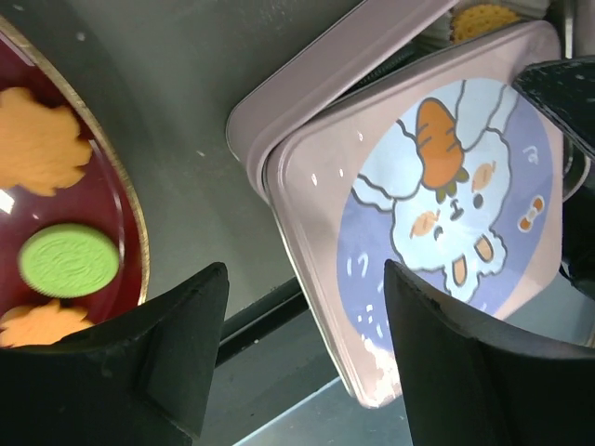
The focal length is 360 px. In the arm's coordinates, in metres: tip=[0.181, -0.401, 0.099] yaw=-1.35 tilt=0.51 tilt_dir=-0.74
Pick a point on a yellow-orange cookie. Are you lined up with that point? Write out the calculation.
Yellow-orange cookie: at (42, 153)
Spot straight below the gripper: (291, 250)
Offset right in the image ~ -0.089 m
Offset up in the image ~ 0.042 m
Image right, in the arm's axes = (cos(yaw), sin(yaw)) = (cos(-1.35), sin(-1.35)) = (0.219, -0.976)
Image up, in the arm's axes = (-sin(yaw), cos(yaw)) = (0.976, 0.219)
Move = offset right * image right + offset up * image up = -0.089 * (0.219, -0.976) + 0.042 * (0.976, 0.219) = (0.022, 0.096) m
Goal = tip + move = (0.181, -0.401) + (0.022, 0.096) = (0.203, -0.305) m
Distance to move = sqrt(0.022**2 + 0.096**2) = 0.098 m
Lined up (within 0.02 m)? 0.098 >= 0.02, so no
